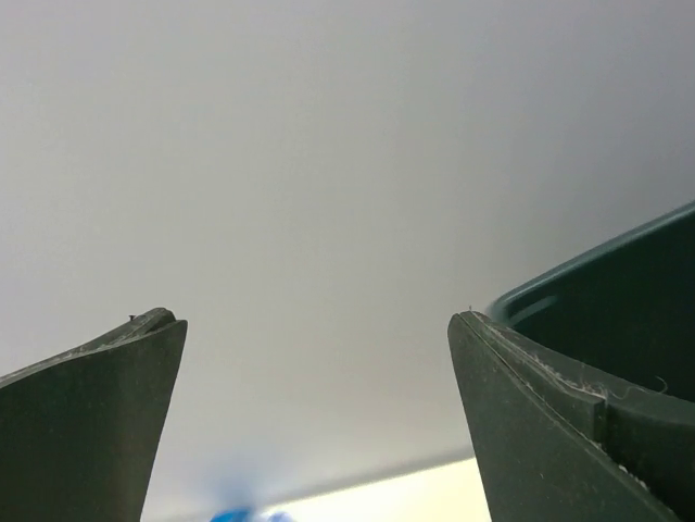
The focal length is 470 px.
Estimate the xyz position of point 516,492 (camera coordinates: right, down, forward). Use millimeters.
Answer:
(36, 50, 103)

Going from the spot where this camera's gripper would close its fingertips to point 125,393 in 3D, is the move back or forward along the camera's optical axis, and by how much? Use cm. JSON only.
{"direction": "back", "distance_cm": 4.3}

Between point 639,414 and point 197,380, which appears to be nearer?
point 639,414

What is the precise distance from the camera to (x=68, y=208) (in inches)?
19.03

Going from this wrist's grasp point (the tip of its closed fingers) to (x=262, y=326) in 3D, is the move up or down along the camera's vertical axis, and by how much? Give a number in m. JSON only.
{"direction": "down", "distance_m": 0.060}

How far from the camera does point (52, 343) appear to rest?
23.76 inches

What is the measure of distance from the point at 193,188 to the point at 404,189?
207 millimetres

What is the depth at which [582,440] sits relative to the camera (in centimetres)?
7.7

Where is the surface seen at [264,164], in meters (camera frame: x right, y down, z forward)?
(-0.079, -0.091, 0.443)

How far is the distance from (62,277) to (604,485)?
1.971ft

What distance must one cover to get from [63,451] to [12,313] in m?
0.628

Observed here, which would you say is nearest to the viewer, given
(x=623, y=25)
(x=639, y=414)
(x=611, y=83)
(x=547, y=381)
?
(x=639, y=414)

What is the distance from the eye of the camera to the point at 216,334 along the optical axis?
57.2 centimetres

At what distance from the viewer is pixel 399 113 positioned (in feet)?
1.342

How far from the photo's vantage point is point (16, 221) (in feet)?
1.630

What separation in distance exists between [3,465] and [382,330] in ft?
1.622

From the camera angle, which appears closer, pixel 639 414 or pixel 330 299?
pixel 639 414

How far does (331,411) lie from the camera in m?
0.629

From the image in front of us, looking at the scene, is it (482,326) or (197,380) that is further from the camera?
(197,380)

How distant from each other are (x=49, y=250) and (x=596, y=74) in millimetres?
573

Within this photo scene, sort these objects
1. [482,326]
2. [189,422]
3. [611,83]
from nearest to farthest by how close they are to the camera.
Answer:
1. [482,326]
2. [611,83]
3. [189,422]

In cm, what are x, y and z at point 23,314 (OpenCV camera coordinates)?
(-41.5, 6.9, 57.8)

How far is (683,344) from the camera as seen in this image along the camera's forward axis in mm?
354

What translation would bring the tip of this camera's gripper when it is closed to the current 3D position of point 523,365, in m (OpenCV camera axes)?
(0.047, 0.004, -0.050)

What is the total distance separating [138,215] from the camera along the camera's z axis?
48.4 cm

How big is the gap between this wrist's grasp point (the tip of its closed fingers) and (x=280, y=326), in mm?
419

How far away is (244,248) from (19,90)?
0.255m
